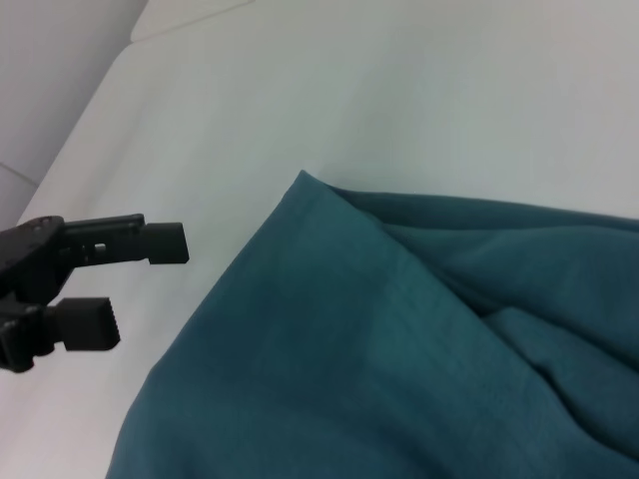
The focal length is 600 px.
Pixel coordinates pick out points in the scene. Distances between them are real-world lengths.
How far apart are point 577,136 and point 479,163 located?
4.6 cm

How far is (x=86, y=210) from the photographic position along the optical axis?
608 millimetres

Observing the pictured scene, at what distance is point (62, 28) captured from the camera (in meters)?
0.79

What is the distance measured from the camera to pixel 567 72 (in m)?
0.28

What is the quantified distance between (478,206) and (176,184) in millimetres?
297

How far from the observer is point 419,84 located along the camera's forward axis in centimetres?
35.0

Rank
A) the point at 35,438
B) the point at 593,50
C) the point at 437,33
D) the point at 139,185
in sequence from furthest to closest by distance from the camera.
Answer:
the point at 139,185, the point at 35,438, the point at 437,33, the point at 593,50

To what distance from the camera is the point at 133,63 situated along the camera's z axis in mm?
726

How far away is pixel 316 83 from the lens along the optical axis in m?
0.43

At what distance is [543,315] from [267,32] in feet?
1.27

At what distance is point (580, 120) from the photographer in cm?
26.5

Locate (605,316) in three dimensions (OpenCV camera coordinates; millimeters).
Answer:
(92, 24, 201)

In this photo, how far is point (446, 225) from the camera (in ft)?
0.92

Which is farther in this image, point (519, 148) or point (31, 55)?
point (31, 55)

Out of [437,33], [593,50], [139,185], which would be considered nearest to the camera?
[593,50]

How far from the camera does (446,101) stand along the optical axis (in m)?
0.33

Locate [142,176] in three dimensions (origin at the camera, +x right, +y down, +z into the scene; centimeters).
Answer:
(-16.7, -6.1, 55.4)

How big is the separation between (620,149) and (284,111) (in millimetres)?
250

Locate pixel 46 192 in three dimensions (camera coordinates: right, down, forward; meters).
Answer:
(-0.328, -0.060, 0.719)

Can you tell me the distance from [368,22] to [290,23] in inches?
4.07

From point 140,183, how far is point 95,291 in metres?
0.11

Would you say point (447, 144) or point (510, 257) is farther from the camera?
point (447, 144)

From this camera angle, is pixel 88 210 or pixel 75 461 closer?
pixel 75 461
